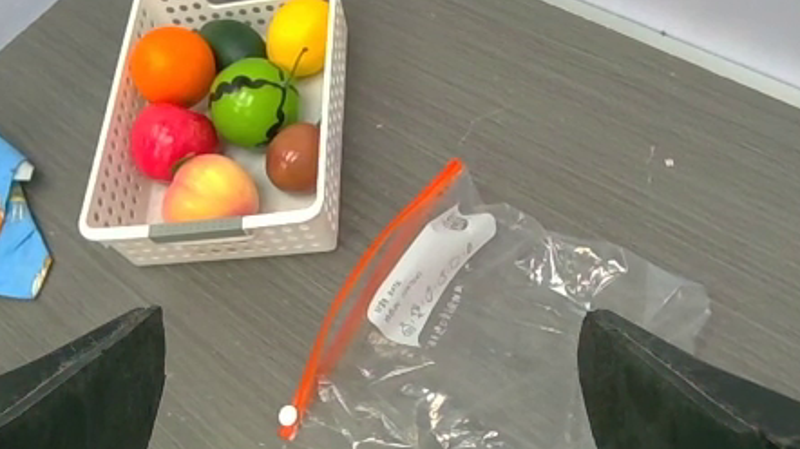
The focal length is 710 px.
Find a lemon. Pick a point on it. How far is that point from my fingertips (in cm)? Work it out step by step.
Where the fingertips would meet: pixel (369, 323), depth ≈ 14.9 cm
Lemon: pixel (299, 29), depth ≈ 67.5 cm
Ahead = object depth − fingertip depth = 67.5 − 14.9 = 52.6 cm
Right of the fingertips ≈ -7.4 cm
Down from the fingertips ≈ -21.5 cm
Total distance = √(ahead² + right² + down²) = √(52.6² + (-7.4)² + (-21.5)²) = 57.3 cm
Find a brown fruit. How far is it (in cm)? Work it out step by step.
Position in the image: (290, 158)
Opposite edges: (292, 125), (292, 191)
Span in the image = 191 − 125 = 66 px
Actual span ≈ 5.7 cm
Distance from the camera = focal length × actual span / span in the image = 710 × 5.7 / 66 = 61.3 cm
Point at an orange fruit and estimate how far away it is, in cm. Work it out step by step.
Position in the image: (169, 62)
Opposite edges: (129, 66), (214, 66)
Span in the image = 214 − 129 = 85 px
Actual span ≈ 7.9 cm
Distance from the camera = focal length × actual span / span in the image = 710 × 7.9 / 85 = 66.0 cm
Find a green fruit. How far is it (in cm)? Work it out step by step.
Position in the image: (254, 102)
Opposite edges: (215, 129), (285, 77)
Span in the image = √((285 − 215)² + (129 − 77)²) = 87 px
Actual span ≈ 7.8 cm
Distance from the camera = focal length × actual span / span in the image = 710 × 7.8 / 87 = 63.7 cm
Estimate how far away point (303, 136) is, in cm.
62.3
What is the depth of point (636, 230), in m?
0.579
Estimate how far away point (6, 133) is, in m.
0.774
